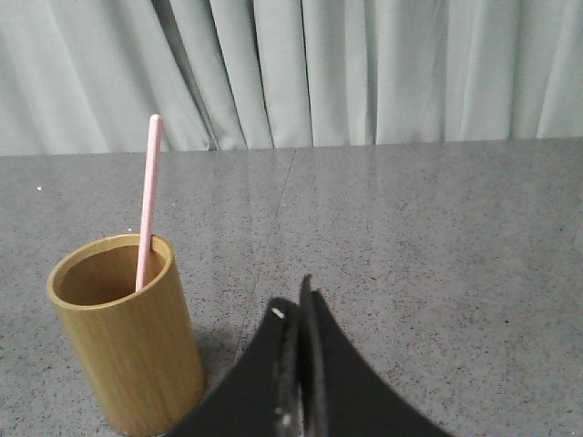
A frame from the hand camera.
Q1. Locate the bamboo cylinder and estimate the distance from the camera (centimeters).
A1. (127, 337), 28.6 cm

